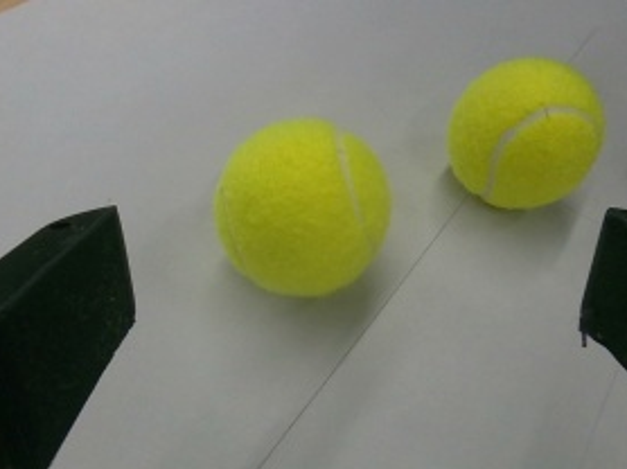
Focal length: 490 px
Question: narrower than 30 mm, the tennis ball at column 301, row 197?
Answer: No

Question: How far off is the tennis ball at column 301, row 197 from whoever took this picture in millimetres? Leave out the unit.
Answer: 159

